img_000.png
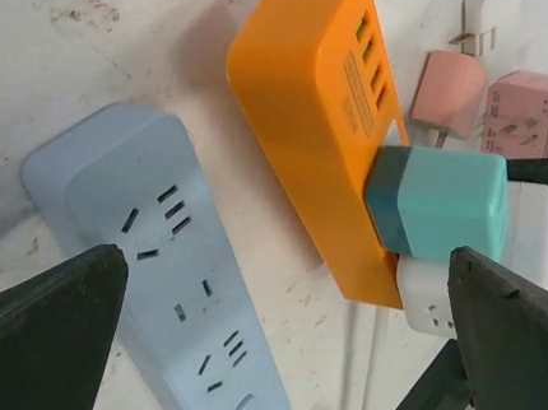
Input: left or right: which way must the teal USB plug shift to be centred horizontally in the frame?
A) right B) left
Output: B)
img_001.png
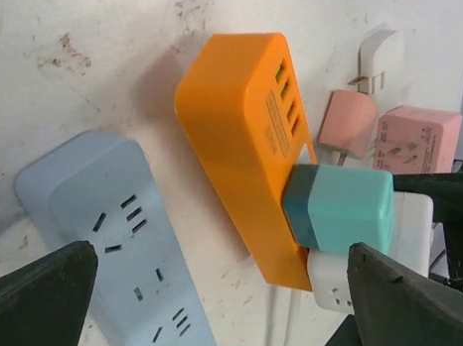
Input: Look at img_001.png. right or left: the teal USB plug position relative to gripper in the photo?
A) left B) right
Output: B)
